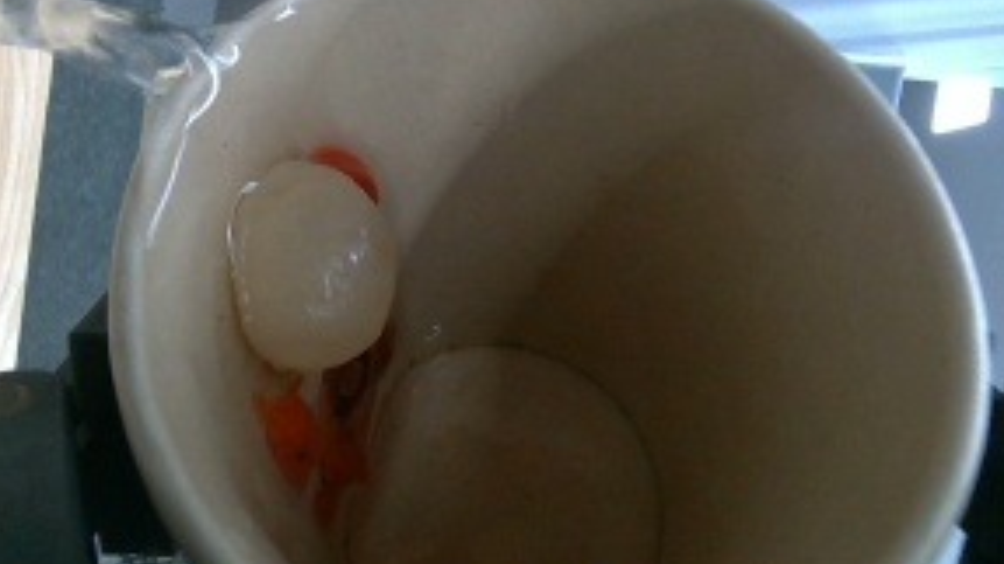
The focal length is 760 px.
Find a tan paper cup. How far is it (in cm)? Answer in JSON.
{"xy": [561, 285], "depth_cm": 14.1}
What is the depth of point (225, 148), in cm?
8.4
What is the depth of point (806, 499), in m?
0.080
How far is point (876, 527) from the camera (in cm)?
6.5
